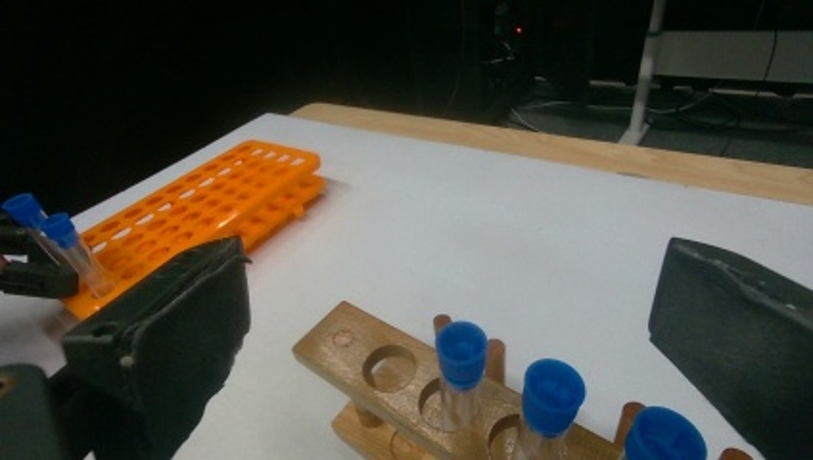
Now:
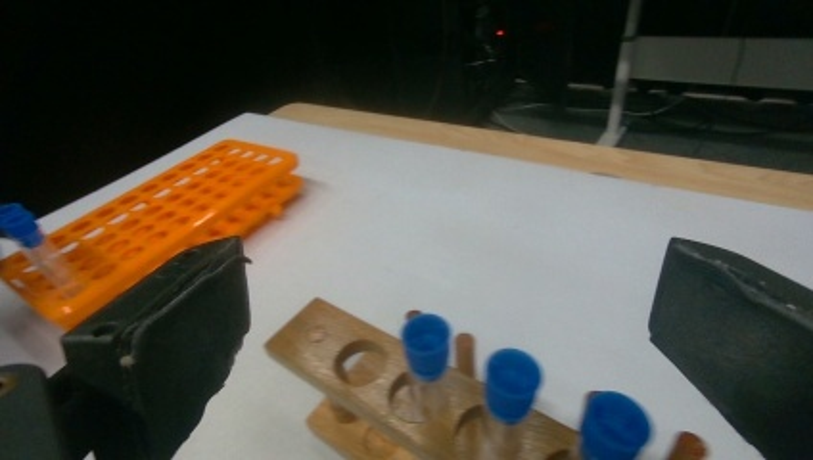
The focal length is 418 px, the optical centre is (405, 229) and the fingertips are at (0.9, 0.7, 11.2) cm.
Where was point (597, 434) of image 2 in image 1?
[643, 450]
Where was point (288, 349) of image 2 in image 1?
[316, 353]
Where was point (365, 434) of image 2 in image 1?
[391, 438]
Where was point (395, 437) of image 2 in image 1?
[424, 444]
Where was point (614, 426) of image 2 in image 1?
[662, 443]
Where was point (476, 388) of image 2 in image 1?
[509, 396]
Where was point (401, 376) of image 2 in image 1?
[432, 383]
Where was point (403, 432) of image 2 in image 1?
[435, 441]
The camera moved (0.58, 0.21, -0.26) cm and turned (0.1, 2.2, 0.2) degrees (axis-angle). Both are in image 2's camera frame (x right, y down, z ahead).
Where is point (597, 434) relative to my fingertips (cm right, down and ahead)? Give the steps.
Match in image 1: (643, 450)
Lens distortion: small
Corrected for the turn = (643, 450) rotated by (-0.1, -2.2, -0.2) degrees = (623, 446)
Parallax in x = 623 - 597 = 26 px
Pixels from centre = 623 - 405 = 218 px
Depth = (focal length · move right - pixels from centre · move ahead) / parallax = (418 · 0.58 - 218 · (-0.26)) / 26 = (242.44 - (-56.68)) / 26 = 299.12 / 26 = 11.5 cm
Right of the camera = (x - centre x) · depth / focal length = (597 - 405) · 11.5 / 418 = 5.3 cm
Down from the camera = (y - centre y) · depth / focal length = (434 - 229) · 11.5 / 418 = 5.6 cm
From the fingertips = (right, down, depth) - fingertips = (5.3, 5.6, 11.5) - (0.9, 0.7, 11.2) = (4.4, 4.9, 0.3) cm
If I closed now, would that point be between the fingertips? no
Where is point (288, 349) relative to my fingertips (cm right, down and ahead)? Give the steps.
Match in image 1: (316, 353)
Lens distortion: small
Corrected for the turn = (316, 353) rotated by (-0.1, -2.2, -0.2) degrees = (299, 355)
Parallax in x = 299 - 288 = 11 px
Pixels from centre = 299 - 405 = -106 px
Depth = (focal length · move right - pixels from centre · move ahead) / parallax = (418 · 0.58 - (-106) · (-0.26)) / 11 = (242.44 - 27.56) / 11 = 214.88 / 11 = 19.5 cm
Right of the camera = (x - centre x) · depth / focal length = (288 - 405) · 19.5 / 418 = -5.5 cm
Down from the camera = (y - centre y) · depth / focal length = (349 - 229) · 19.5 / 418 = 5.6 cm
From the fingertips = (right, down, depth) - fingertips = (-5.5, 5.6, 19.5) - (0.9, 0.7, 11.2) = (-6.4, 4.9, 8.3) cm
If I closed now, would that point be between the fingertips? no
